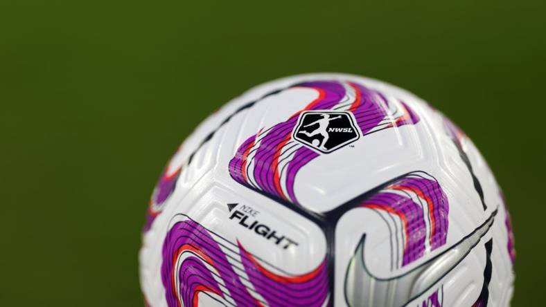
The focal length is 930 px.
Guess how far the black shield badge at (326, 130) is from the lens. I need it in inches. 21.3 inches.
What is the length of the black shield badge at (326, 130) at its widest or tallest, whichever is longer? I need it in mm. 38 millimetres.
